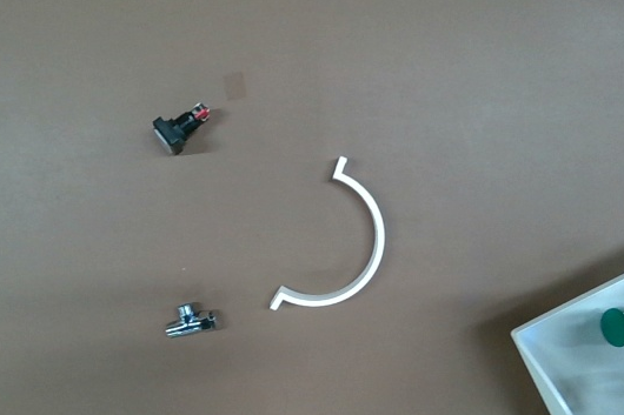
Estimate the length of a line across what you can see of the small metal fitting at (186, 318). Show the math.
Actual size: about 5.7 cm
Edge pixels: (170, 322), (214, 313)
Apparent size = sqrt((214 - 170)^2 + (322 - 313)^2) = 45 px
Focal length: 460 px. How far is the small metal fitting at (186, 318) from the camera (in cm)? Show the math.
Depth = focal length * actual size / apparent size = 460 * 5.7 / 45 = 58.3 cm
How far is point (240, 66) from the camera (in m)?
0.520
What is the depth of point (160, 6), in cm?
51.4
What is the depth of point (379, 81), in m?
0.517
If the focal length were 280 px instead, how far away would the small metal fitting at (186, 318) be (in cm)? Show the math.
Depth = focal length * actual size / apparent size = 280 * 5.7 / 45 = 35.5 cm
